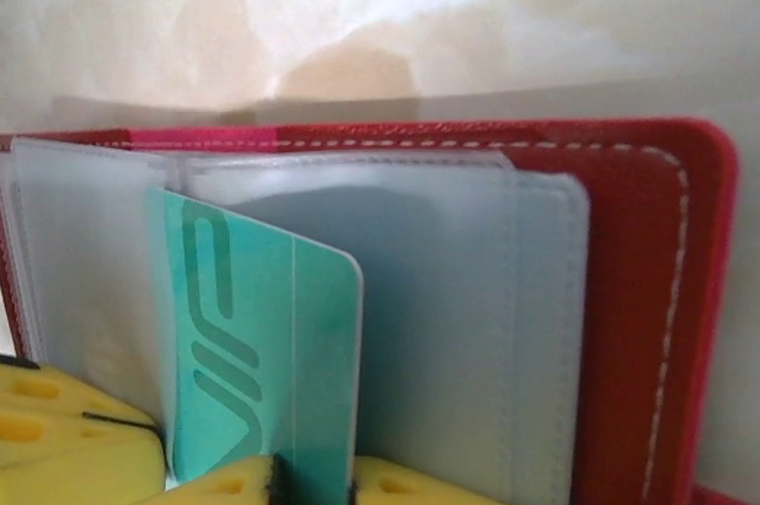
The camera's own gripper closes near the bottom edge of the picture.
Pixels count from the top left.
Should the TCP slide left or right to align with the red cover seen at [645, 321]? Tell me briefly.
Looks like right.
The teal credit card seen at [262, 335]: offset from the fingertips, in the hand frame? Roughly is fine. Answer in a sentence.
Shift 0 in left, 1 in up and 0 in forward.
